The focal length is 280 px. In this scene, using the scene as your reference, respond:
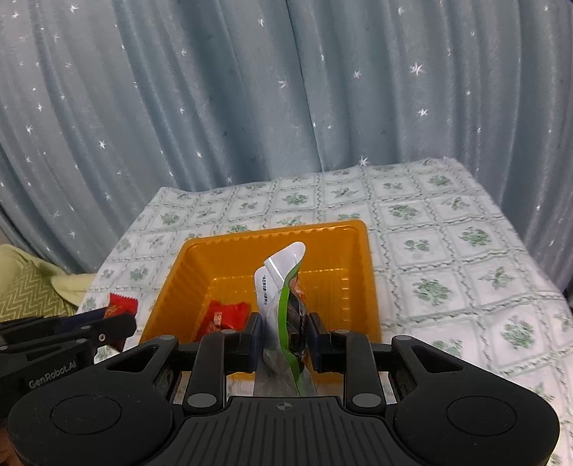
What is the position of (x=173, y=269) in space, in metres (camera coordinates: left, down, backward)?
(0.163, 0.051, -0.381)

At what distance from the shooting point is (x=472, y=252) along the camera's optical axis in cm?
35.1

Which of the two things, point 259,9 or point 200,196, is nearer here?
point 259,9

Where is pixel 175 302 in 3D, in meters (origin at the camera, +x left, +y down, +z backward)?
(0.152, 0.094, -0.356)

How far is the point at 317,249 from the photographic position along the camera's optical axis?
1.265ft

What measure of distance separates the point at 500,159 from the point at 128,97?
3.333 feet

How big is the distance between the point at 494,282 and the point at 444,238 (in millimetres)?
111

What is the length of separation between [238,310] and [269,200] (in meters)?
0.293

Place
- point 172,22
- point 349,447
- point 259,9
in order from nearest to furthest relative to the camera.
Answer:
point 349,447 → point 259,9 → point 172,22

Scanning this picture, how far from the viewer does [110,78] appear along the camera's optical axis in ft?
1.721

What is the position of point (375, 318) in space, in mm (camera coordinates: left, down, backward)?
(-86, 82, -253)

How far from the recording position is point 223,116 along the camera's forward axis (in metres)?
0.650

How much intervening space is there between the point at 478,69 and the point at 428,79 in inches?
7.38

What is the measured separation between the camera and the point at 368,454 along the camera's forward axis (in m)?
0.038

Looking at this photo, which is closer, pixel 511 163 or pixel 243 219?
pixel 243 219

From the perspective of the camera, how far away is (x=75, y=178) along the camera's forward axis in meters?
0.688

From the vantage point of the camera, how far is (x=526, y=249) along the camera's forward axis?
324mm

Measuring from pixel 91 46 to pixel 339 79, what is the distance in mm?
620

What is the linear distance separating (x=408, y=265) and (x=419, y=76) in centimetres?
41.6

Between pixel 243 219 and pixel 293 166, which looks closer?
pixel 243 219

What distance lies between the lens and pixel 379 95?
0.568 meters

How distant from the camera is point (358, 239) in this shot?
344 millimetres

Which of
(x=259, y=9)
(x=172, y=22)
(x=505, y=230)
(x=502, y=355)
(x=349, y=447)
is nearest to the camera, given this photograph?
(x=349, y=447)
